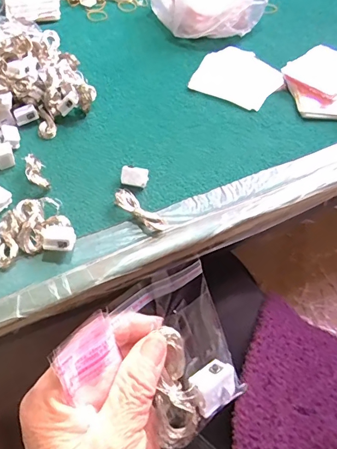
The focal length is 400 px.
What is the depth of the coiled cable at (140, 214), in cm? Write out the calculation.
Edge pixels: (115, 192), (163, 230)
Real span ≈ 6.1 cm
Span in pixels = √((163 − 115)² + (230 − 192)²) = 61 px
Distance from the camera = focal length × real span ÷ span in pixels = 400 × 6.1 ÷ 61 = 40.0 cm
